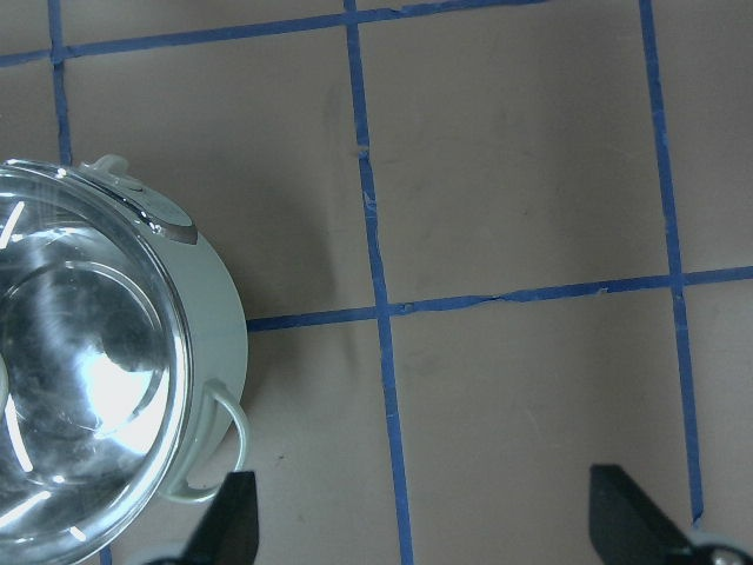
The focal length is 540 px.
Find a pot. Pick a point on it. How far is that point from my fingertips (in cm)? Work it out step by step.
Where the fingertips would meet: at (419, 483), depth ≈ 16.0 cm
Pot: at (218, 341), depth ≈ 34.9 cm
Forward = object depth - fingertip depth = 34.9 - 16.0 = 18.9 cm
Right of the fingertips ≈ -11.7 cm
Down from the fingertips ≈ -2.0 cm
Straight-line distance = √(forward² + right² + down²) = √(18.9² + (-11.7)² + (-2.0)²) = 22.3 cm
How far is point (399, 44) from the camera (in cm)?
43.3
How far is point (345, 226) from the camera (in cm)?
43.4
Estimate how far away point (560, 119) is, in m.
0.430
